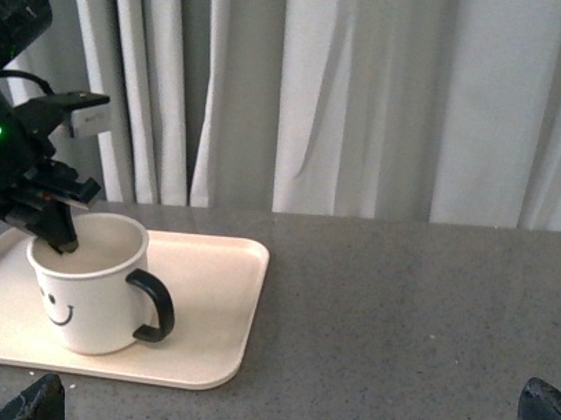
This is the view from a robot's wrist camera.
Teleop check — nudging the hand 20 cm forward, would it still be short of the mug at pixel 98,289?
Yes.
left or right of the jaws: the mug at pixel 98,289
left
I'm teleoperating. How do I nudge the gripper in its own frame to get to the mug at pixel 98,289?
Left 12.3 cm, then down 15.5 cm, then forward 28.2 cm.
